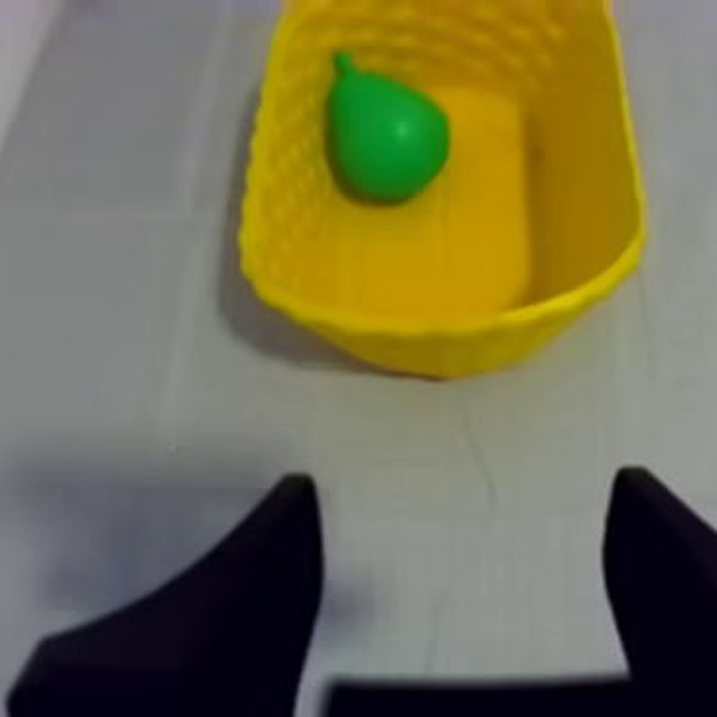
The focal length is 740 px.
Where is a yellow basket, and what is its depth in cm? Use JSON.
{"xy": [437, 279], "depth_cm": 44.6}
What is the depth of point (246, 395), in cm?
42.6
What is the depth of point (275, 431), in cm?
42.0
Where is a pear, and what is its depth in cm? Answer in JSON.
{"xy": [389, 124], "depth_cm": 40.8}
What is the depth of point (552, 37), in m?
0.414
